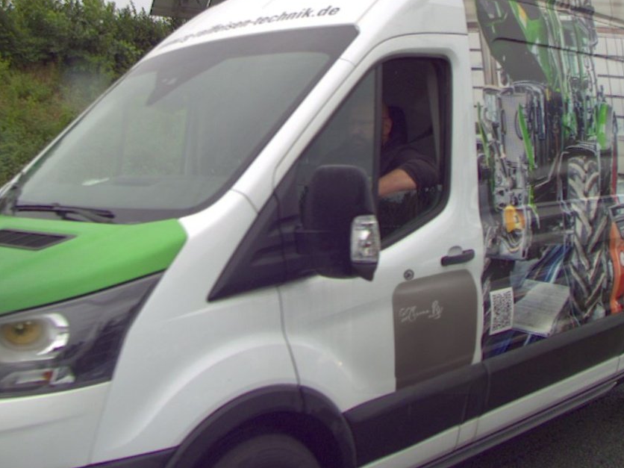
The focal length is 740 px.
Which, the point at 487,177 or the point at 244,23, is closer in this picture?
the point at 487,177

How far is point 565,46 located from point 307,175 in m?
1.93

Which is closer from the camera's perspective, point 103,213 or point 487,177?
point 103,213

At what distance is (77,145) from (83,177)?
6.7 inches

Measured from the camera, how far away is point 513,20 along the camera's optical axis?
3.41 meters

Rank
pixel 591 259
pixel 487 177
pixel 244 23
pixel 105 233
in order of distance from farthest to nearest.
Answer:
pixel 591 259 > pixel 244 23 > pixel 487 177 > pixel 105 233

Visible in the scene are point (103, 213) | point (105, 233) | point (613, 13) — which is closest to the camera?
point (105, 233)

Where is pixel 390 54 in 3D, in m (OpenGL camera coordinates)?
(0.30, 0.68, -2.89)

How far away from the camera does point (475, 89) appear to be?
10.7 feet

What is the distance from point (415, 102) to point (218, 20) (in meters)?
1.17

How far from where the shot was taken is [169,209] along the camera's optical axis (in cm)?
256

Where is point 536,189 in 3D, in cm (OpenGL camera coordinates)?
(104, 21, -358)

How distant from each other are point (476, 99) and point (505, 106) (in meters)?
0.21

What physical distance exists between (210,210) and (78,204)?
0.77 metres

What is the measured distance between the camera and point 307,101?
257cm

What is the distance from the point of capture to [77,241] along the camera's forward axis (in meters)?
2.44

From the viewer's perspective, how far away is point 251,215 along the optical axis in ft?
7.90

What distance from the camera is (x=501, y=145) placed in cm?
342

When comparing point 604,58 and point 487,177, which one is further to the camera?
point 604,58

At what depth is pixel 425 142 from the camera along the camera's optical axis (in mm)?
3469

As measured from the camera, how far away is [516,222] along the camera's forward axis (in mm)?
3358

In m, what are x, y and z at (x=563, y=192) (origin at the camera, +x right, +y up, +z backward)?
(1.22, 0.20, -3.74)

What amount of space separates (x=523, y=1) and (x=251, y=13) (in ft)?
4.25
